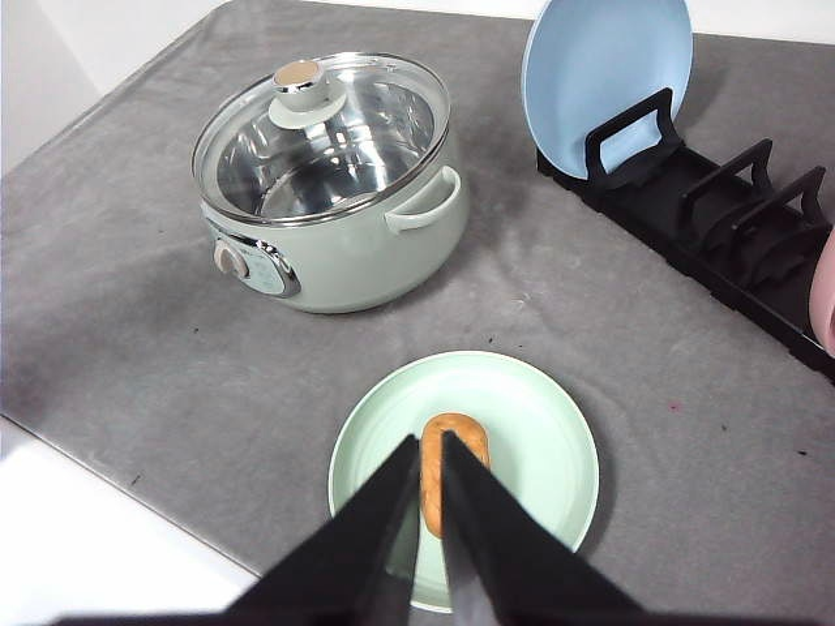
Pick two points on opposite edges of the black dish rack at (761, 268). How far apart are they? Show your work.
Real size ≈ 13.1 cm
Edges: (682, 273), (770, 151)
Apparent size = √((770 - 682)² + (273 - 151)²) = 150 px
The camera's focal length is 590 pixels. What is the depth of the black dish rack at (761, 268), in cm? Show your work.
Depth = focal length · real size / apparent size = 590 · 13.1 / 150 = 51.5 cm
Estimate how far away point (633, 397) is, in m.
0.476
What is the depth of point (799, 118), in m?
0.639
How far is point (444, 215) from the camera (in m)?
0.503
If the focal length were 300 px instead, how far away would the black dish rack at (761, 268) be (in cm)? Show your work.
Depth = focal length · real size / apparent size = 300 · 13.1 / 150 = 26.2 cm
